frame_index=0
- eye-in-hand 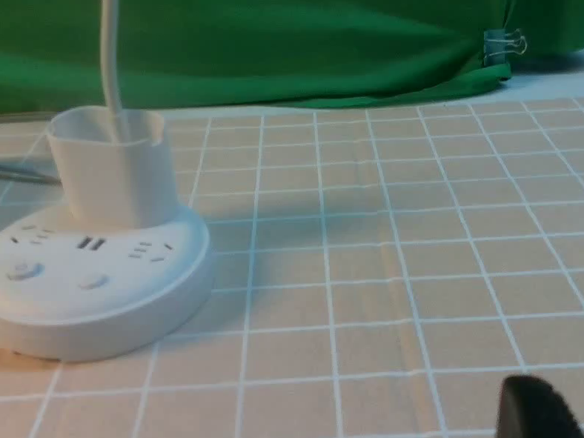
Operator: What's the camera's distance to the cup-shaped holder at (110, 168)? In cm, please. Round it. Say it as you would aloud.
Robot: thirty-nine centimetres
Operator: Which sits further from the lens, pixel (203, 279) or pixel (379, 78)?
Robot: pixel (379, 78)
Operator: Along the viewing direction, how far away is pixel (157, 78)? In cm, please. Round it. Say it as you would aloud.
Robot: sixty-four centimetres
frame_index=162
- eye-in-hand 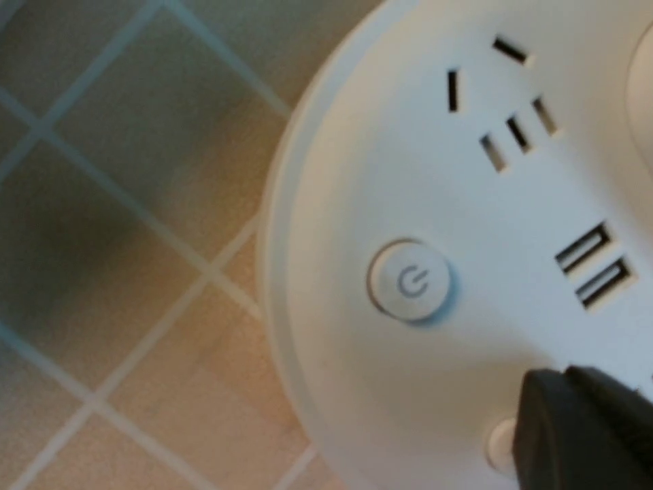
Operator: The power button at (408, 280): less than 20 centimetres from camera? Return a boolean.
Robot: true
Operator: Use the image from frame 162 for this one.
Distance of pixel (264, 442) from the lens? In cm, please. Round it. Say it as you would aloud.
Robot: fifteen centimetres
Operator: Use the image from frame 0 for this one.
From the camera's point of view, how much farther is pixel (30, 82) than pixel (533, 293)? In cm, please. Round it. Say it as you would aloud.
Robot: twenty-five centimetres
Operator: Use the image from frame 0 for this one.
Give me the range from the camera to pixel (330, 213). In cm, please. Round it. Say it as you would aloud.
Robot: forty-seven centimetres
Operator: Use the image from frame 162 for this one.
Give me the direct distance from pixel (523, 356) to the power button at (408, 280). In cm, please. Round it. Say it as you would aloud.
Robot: three centimetres
